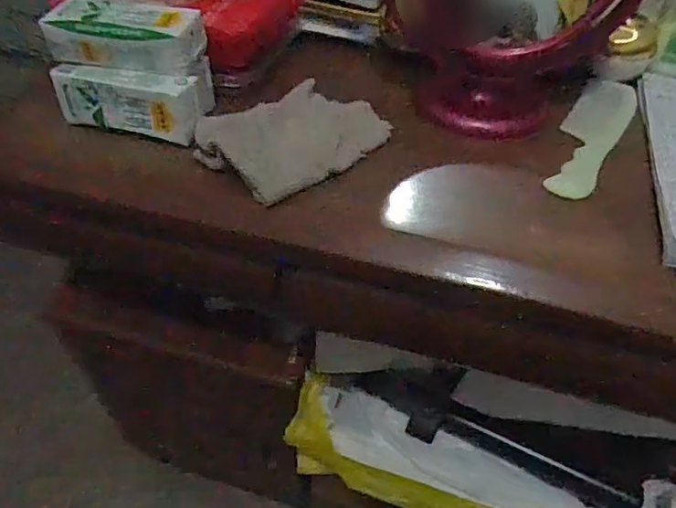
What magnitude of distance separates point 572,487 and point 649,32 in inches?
18.41

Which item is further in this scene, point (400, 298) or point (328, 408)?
point (328, 408)

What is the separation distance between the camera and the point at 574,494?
1.916 ft

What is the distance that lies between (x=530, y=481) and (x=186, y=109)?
0.51m

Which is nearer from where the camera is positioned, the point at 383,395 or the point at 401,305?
the point at 401,305

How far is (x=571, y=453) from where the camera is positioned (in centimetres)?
58.9

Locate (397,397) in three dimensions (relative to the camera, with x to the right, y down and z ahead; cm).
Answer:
(6.6, 15.9, 62.1)

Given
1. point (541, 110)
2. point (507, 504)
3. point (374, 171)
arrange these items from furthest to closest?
point (507, 504), point (541, 110), point (374, 171)

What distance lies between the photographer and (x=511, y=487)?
1.969ft

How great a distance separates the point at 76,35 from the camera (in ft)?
1.45

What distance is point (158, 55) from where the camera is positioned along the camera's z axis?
0.44m

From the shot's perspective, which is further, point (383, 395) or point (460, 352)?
point (383, 395)

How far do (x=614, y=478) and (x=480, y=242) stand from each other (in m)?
0.30

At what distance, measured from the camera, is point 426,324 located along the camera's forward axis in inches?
18.68

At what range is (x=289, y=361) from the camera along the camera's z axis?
1.958 ft

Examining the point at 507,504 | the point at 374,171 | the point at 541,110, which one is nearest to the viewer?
the point at 374,171

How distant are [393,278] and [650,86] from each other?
33.8 centimetres

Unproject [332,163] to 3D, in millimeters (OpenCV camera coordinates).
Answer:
(-5, -72, 449)

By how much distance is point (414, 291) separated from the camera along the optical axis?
1.538 ft

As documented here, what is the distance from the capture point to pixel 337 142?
1.494ft

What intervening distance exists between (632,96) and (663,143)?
8.3 centimetres

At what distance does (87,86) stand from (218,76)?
0.11 metres

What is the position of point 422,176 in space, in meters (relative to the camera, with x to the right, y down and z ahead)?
(0.070, -0.064, 0.468)
